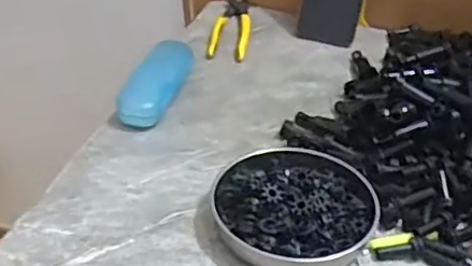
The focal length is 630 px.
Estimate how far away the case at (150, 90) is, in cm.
70.2
